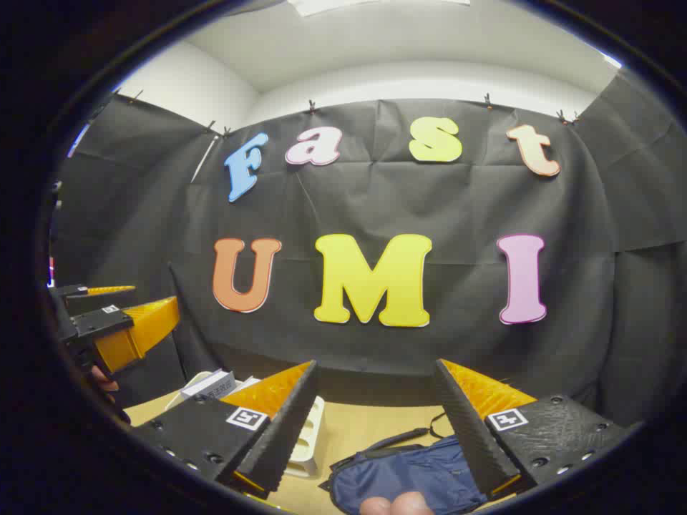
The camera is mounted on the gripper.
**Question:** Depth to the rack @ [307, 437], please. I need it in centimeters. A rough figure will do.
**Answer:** ~32 cm

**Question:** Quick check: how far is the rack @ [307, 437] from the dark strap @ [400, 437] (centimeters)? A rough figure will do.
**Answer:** ~34 cm

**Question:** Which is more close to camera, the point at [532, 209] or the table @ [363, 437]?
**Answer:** the table @ [363, 437]

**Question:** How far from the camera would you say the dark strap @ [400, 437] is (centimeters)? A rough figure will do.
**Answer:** ~48 cm

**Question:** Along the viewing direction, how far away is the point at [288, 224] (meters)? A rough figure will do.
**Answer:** ~0.83 m

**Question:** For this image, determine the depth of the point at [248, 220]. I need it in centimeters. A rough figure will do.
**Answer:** ~89 cm

